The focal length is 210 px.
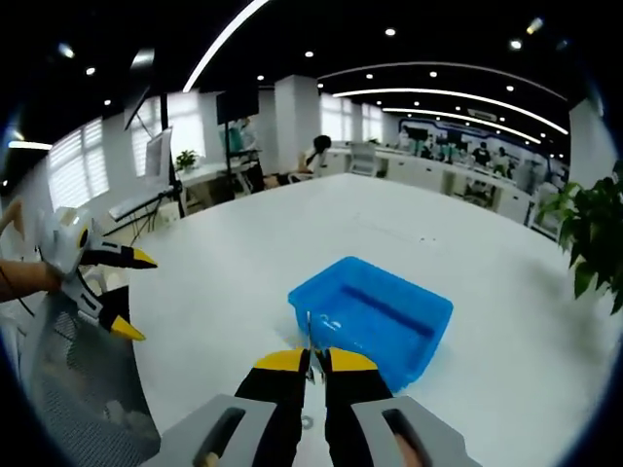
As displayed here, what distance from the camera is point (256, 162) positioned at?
232.3 centimetres

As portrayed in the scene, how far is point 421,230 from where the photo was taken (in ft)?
1.60

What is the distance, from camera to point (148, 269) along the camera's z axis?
14.24 inches

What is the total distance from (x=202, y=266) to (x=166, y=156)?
0.53 metres

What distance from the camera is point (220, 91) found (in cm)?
324.3

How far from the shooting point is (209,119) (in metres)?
3.38

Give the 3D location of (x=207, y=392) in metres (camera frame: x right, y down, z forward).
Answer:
(-0.117, 0.159, 0.163)

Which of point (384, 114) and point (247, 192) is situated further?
point (384, 114)

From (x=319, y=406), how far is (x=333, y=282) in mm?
169

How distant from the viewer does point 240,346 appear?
222 mm

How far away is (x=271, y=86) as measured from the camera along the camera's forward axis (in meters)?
3.70

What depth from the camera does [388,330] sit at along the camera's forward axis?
237 millimetres

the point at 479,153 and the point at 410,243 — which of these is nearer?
the point at 410,243

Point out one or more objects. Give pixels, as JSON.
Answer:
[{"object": "tweezers", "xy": [310, 336]}]

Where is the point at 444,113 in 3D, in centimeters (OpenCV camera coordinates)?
(371.0, -384.3, 404.5)

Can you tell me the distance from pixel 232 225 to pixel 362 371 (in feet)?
1.80

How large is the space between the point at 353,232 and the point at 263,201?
39.0 centimetres

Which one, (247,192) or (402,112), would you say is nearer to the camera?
(247,192)
